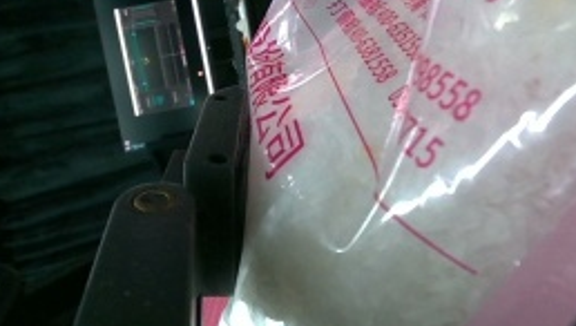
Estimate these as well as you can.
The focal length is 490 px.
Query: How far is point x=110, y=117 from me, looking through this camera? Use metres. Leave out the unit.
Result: 2.71
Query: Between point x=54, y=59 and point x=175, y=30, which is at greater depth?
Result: point x=54, y=59
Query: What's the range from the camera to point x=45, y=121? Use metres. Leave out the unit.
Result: 2.70
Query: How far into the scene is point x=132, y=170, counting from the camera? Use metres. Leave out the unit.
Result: 2.81
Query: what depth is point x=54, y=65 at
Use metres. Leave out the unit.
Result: 2.61
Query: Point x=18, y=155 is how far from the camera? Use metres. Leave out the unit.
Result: 2.75
